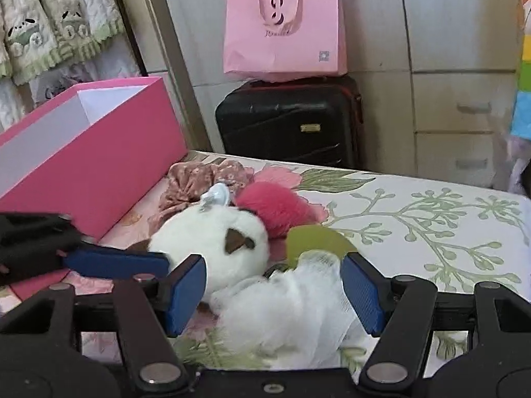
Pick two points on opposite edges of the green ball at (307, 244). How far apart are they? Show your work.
Real span ≈ 4.5 cm
Opposite edges: (285, 248), (346, 238)
Span in the image = √((346 − 285)² + (248 − 238)²) = 62 px
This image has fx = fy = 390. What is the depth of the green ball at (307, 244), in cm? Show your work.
Depth = focal length × real span / span in the image = 390 × 4.5 / 62 = 28.3 cm
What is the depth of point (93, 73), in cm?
134.0
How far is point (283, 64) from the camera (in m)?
0.91
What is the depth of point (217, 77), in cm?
118.5
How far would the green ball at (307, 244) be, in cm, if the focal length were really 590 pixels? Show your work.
Depth = focal length × real span / span in the image = 590 × 4.5 / 62 = 42.8 cm
